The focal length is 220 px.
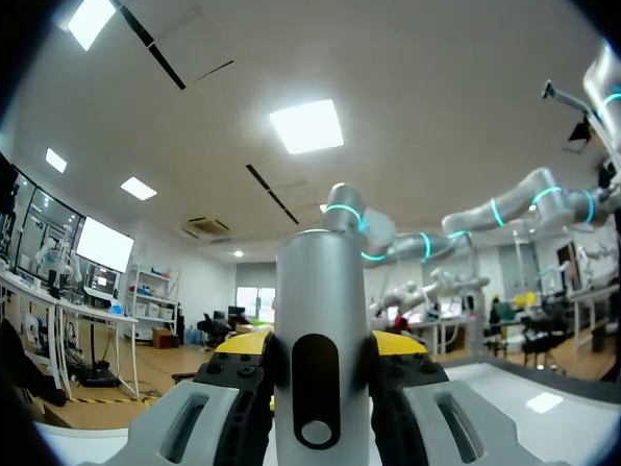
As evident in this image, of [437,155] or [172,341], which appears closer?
[437,155]

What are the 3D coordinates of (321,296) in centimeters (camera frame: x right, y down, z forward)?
(0.5, 2.7, 9.2)

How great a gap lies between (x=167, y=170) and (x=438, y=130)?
11.171ft

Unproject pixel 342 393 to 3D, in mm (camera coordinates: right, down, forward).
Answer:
(12, 66, 73)

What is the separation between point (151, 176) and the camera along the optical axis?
8.542 feet

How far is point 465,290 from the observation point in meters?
1.622

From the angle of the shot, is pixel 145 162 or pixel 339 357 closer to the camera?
pixel 339 357

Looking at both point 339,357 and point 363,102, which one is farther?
point 363,102

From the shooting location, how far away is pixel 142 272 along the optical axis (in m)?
3.399

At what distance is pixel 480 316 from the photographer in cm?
158.7

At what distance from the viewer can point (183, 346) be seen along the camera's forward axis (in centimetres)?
376.4

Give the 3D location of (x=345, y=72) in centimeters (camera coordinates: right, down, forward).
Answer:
(25.8, -131.0, 143.4)

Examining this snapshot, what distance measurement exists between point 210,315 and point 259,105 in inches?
199.63

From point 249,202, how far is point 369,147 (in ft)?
6.645

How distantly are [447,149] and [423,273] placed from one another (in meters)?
3.238

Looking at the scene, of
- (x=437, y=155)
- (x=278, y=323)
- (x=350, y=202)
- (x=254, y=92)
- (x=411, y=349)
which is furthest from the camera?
(x=437, y=155)

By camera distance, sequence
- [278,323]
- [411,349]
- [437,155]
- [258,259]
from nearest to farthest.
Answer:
[411,349], [278,323], [437,155], [258,259]

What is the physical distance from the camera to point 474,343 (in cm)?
151.0

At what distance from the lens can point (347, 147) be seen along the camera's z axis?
7.478 ft

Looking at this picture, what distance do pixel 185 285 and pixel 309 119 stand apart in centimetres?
465.5

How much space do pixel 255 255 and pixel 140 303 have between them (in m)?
3.095

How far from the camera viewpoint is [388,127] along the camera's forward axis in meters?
1.948

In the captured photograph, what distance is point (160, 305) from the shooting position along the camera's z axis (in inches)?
149.04
